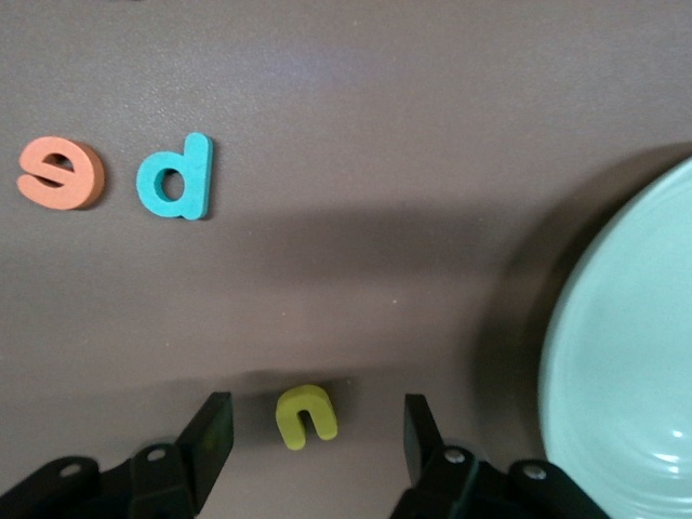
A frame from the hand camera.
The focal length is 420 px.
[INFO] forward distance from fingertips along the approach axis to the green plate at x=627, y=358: 2.1 cm
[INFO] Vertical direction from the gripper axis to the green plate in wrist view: up
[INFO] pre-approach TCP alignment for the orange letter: left by 9.2 cm and up by 9.2 cm
